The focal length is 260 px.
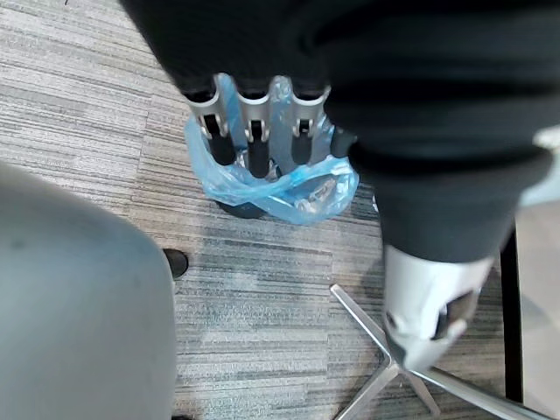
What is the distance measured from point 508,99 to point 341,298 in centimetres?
64.1

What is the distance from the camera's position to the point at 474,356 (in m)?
0.751

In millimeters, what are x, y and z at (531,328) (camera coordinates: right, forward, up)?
(680, 738, -310)

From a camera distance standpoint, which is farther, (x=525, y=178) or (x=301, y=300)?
(x=301, y=300)

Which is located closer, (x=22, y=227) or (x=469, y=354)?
(x=22, y=227)

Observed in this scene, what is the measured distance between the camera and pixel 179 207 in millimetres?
560

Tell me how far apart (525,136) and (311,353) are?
0.659 metres

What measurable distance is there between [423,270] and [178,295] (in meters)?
0.556

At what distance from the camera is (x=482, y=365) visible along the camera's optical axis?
75.4cm

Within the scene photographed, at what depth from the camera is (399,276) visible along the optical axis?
2.60 inches

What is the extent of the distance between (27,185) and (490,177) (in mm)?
114

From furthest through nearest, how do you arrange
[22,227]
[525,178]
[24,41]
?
[24,41]
[22,227]
[525,178]

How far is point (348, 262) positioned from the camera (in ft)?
2.234

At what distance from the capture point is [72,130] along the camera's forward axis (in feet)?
1.700

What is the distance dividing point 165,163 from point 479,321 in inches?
37.21

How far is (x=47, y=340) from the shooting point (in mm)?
69

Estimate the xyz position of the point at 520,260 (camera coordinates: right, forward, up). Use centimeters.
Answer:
(71.6, 81.9, -13.2)

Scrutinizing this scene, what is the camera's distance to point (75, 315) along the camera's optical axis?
0.252ft

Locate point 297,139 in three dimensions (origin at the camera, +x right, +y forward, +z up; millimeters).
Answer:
(6, 158, 47)

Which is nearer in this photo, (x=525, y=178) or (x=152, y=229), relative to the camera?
(x=525, y=178)

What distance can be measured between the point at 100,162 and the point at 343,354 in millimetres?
679

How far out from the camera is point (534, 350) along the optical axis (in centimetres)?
71.9

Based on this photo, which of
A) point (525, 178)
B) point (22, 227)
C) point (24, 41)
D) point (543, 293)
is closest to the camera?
point (525, 178)
